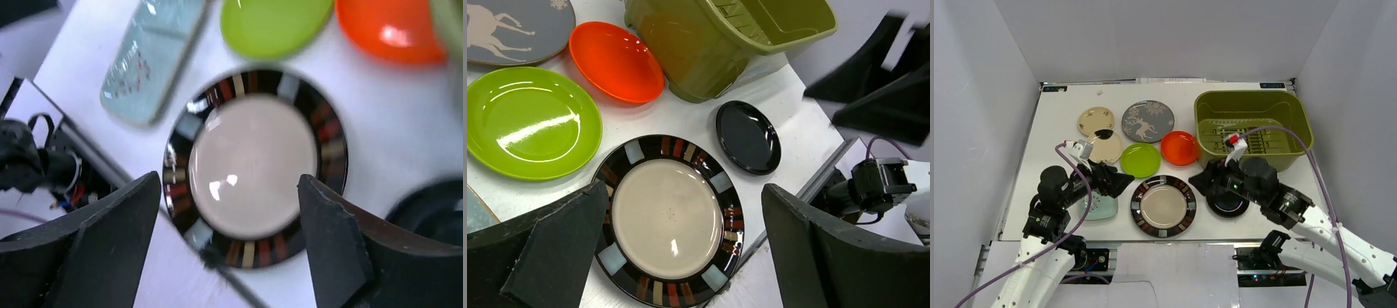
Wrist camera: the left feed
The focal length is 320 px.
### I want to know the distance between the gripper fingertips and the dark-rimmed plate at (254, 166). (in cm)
21.8

